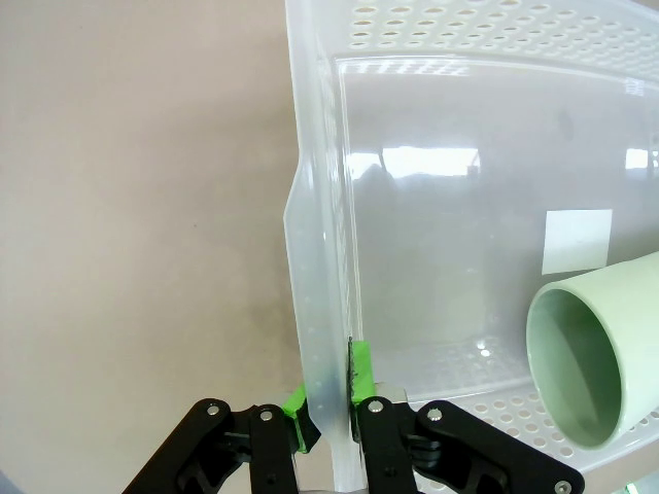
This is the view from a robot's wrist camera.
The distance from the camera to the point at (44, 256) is 0.192 m.
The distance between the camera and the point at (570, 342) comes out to 0.169 m.
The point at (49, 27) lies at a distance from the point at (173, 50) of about 0.100 m.
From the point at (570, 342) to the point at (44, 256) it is 0.319 m.
